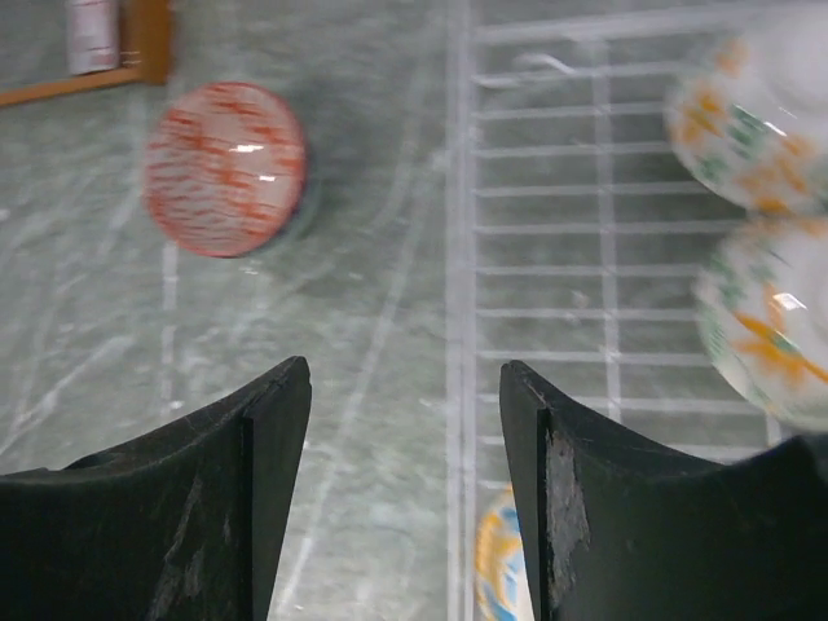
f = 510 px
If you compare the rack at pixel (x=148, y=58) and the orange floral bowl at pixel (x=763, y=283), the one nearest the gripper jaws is the orange floral bowl.
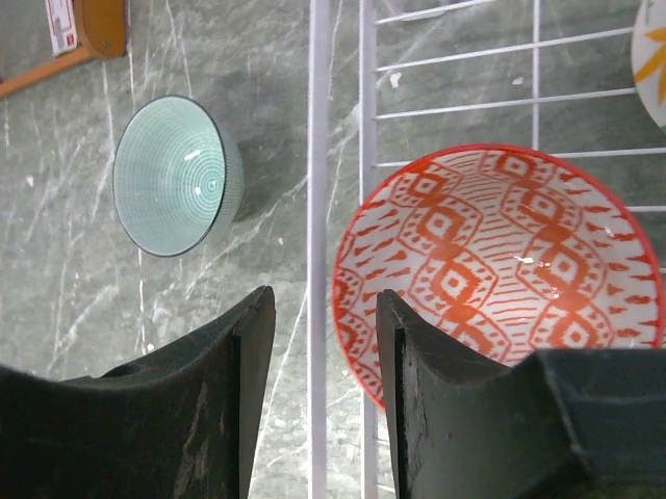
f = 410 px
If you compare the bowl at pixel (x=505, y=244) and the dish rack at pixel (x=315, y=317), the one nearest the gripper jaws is the dish rack.
